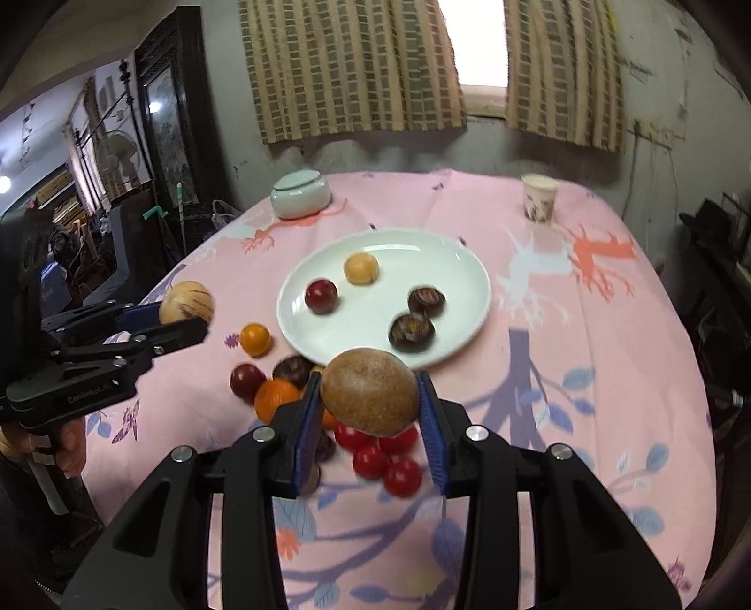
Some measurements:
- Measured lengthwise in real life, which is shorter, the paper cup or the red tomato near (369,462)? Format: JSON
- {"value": "red tomato"}
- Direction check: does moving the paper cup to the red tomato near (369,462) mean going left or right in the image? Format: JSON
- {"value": "left"}
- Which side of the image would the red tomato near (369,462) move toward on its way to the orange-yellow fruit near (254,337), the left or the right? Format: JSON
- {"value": "left"}
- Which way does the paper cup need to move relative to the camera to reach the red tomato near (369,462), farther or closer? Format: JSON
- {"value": "closer"}
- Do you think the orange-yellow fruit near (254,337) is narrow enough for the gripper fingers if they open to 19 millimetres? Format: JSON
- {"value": false}
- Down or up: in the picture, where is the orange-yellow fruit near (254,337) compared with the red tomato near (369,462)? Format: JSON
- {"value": "up"}
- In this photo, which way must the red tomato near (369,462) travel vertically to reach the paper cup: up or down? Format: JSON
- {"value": "up"}
